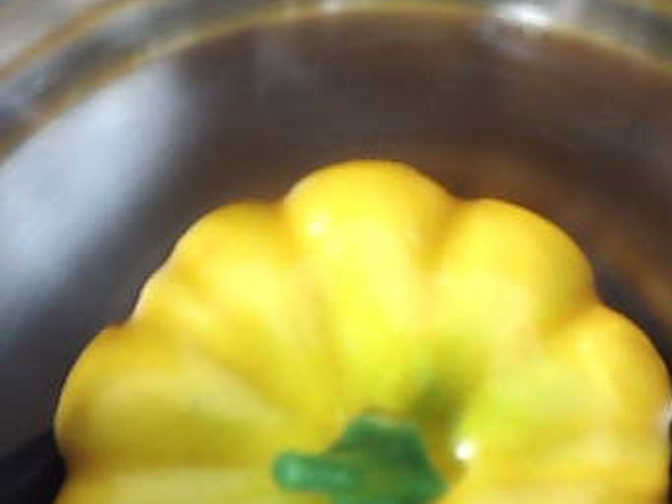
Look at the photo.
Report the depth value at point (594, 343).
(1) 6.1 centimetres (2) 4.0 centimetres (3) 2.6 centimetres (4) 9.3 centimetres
(4) 9.3 centimetres
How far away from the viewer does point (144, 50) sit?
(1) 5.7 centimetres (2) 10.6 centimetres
(2) 10.6 centimetres
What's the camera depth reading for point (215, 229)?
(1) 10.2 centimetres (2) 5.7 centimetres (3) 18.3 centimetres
(1) 10.2 centimetres
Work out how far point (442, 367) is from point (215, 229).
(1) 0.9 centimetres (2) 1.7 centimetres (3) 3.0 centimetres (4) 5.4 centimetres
(3) 3.0 centimetres
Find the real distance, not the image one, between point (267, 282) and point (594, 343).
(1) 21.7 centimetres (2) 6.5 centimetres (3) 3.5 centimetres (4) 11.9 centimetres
(3) 3.5 centimetres
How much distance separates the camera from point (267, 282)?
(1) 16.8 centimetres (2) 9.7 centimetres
(2) 9.7 centimetres
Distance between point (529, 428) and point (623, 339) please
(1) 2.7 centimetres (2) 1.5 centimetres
(2) 1.5 centimetres
